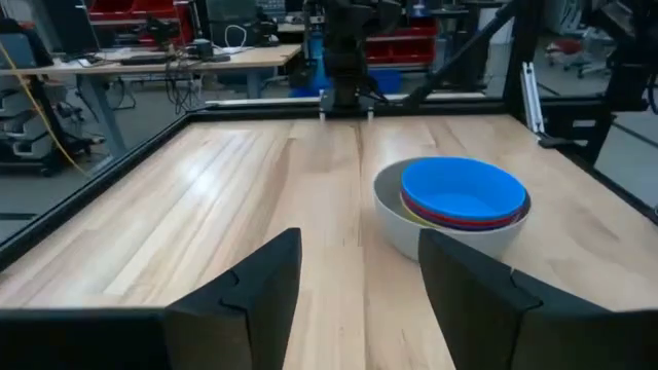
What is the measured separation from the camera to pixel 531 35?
0.672m

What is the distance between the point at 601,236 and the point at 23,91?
359.9 cm

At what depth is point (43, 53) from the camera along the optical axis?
2.412 meters

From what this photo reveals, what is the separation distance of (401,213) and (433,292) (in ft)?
0.882

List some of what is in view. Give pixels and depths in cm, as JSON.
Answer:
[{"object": "blue bowl", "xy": [463, 187], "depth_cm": 38.5}]

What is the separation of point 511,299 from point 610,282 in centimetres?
35.6

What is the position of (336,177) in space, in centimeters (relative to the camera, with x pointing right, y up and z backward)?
(0.8, 1.7, -52.8)

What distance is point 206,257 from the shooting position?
0.371 metres

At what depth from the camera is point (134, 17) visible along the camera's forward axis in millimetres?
3809

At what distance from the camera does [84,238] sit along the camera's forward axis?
0.409 meters

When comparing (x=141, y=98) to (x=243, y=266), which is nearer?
(x=243, y=266)

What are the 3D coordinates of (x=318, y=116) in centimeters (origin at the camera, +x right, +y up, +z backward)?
(-3.3, 17.0, -79.3)

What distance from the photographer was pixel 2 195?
2.587m

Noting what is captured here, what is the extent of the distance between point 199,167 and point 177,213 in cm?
14.6

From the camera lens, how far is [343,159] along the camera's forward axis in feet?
1.908

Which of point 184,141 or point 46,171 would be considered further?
point 46,171

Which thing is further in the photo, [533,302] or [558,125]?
[558,125]

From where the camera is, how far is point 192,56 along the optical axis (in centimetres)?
244.7
